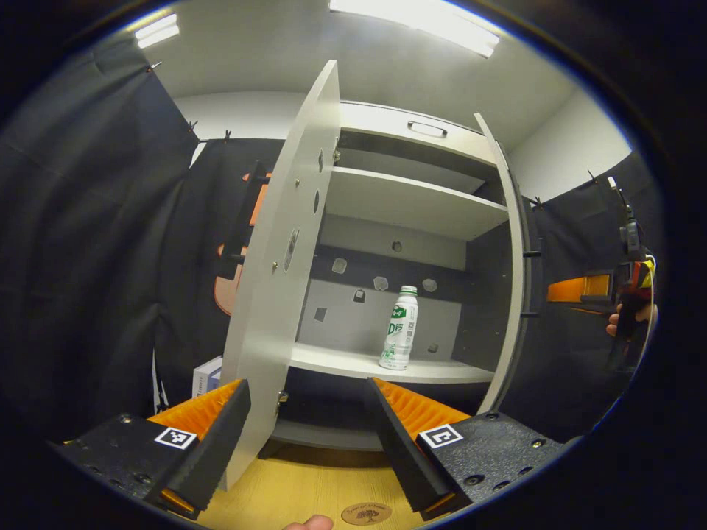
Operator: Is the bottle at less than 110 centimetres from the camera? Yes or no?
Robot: yes
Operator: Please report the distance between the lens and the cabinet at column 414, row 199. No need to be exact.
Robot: 58 centimetres
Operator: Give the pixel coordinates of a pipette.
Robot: not found
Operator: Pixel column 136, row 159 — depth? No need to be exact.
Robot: 51 centimetres
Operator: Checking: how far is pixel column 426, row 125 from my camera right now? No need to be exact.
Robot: 56 centimetres
